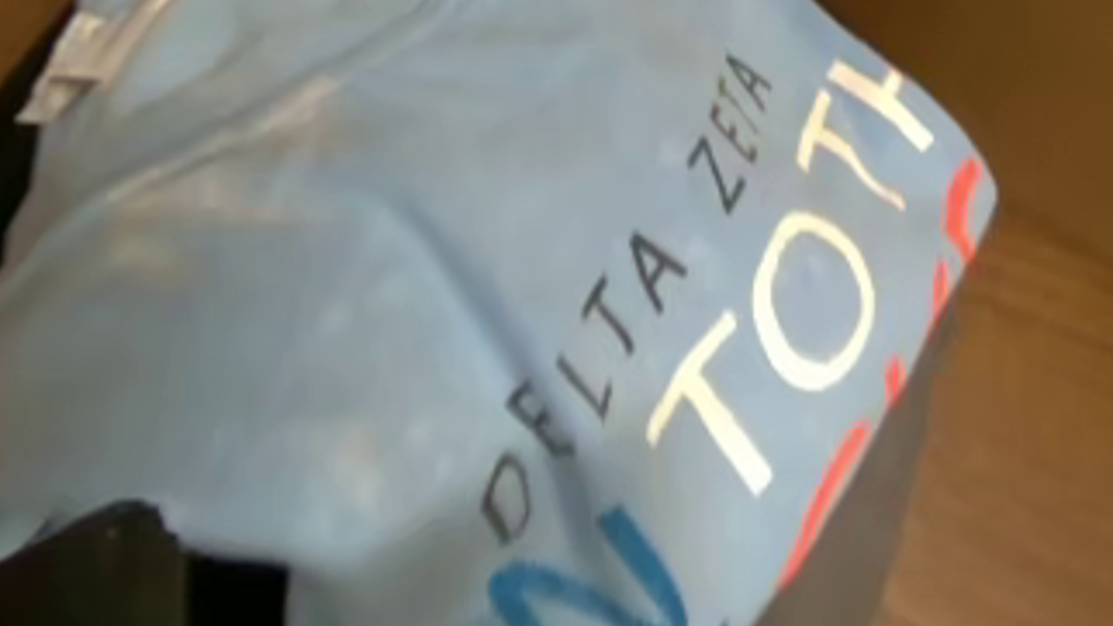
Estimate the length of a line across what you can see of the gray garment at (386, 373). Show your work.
Physical size ≈ 17.1 cm
Edge pixels: (40, 162), (766, 604)
Size in pixels = sqrt((766 - 40)^2 + (604 - 162)^2) = 850 px
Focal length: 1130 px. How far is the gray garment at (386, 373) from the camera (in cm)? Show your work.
Depth = focal length * physical size / size in pixels = 1130 * 17.1 / 850 = 22.7 cm
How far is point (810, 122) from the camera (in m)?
0.276
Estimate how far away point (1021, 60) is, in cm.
36.5
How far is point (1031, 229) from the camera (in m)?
0.451
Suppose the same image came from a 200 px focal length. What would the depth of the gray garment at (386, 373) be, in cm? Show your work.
Depth = focal length * physical size / size in pixels = 200 * 17.1 / 850 = 4.0 cm
